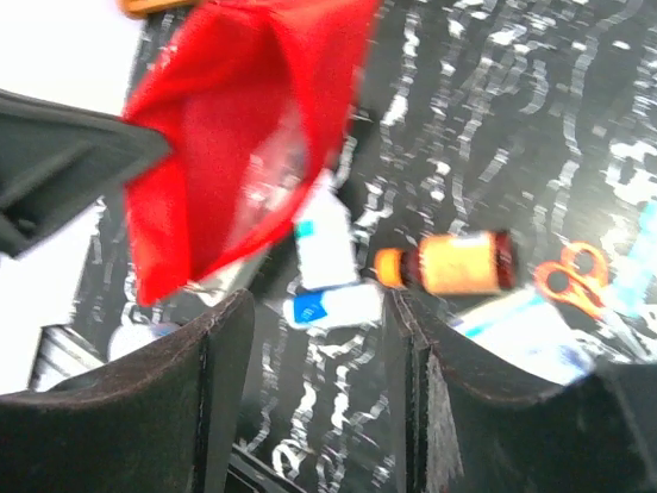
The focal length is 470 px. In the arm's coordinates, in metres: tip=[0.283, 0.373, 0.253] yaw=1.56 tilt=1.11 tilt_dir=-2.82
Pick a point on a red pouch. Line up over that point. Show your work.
Red pouch: at (248, 94)
Going straight down, the gripper lands at: (493, 303)
Error right in the image ~ -0.063 m
Error up in the image ~ 0.097 m
Image right, in the arm's axes = (cos(yaw), sin(yaw)) = (cos(1.56), sin(1.56)) = (0.011, 1.000)
Image up, in the arm's axes = (-sin(yaw), cos(yaw)) = (-1.000, 0.011)
Move = error right * image right + error up * image up = -0.063 * (0.011, 1.000) + 0.097 * (-1.000, 0.011) = (-0.098, -0.062) m
Target = tip + move = (0.283, 0.373) + (-0.098, -0.062) = (0.185, 0.311) m
Length of the move = sqrt((-0.098)**2 + (-0.062)**2) = 0.116 m
Already lined up (within 0.02 m)? 0.116 >= 0.02, so no
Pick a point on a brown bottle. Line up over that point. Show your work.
Brown bottle: at (475, 263)
Going straight down, the gripper lands at: (493, 303)
Error right in the image ~ -0.001 m
Error up in the image ~ 0.027 m
Image right, in the arm's axes = (cos(yaw), sin(yaw)) = (cos(1.56), sin(1.56)) = (0.011, 1.000)
Image up, in the arm's axes = (-sin(yaw), cos(yaw)) = (-1.000, 0.011)
Move = error right * image right + error up * image up = -0.001 * (0.011, 1.000) + 0.027 * (-1.000, 0.011) = (-0.027, -0.001) m
Target = tip + move = (0.283, 0.373) + (-0.027, -0.001) = (0.256, 0.372) m
Length of the move = sqrt((-0.027)**2 + (-0.001)**2) = 0.027 m
Already lined up (within 0.02 m)? 0.027 >= 0.02, so no
